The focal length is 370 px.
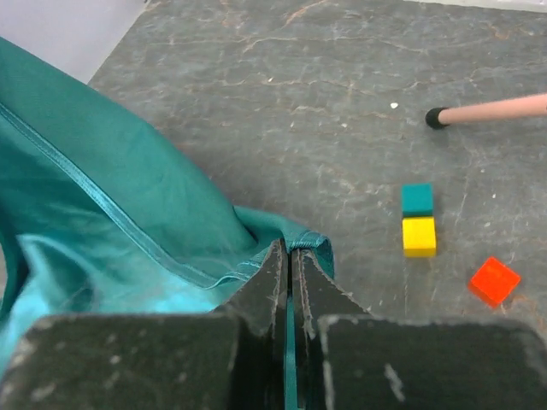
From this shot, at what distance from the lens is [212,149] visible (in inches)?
17.26

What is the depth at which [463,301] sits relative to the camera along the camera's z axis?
0.281 meters

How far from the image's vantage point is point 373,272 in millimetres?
315

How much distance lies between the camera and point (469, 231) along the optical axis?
0.301 meters

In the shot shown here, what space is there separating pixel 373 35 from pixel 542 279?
31.4 centimetres

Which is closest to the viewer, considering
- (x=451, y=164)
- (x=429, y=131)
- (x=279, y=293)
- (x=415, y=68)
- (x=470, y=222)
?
(x=279, y=293)

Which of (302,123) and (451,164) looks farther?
(302,123)

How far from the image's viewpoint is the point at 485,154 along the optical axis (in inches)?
12.73

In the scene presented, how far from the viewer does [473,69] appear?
0.363m

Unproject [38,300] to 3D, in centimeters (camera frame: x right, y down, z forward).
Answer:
(-25.1, 10.2, 40.7)

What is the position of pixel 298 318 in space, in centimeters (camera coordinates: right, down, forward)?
(0.5, 2.4, 7.7)

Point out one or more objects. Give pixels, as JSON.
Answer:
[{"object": "cloth", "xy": [89, 188]}]

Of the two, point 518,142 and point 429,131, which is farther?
point 429,131

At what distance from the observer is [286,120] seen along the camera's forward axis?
1.374 feet

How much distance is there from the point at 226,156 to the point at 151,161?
141mm

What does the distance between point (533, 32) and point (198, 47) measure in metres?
0.410

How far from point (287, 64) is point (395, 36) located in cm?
13.0

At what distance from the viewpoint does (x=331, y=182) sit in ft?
1.200
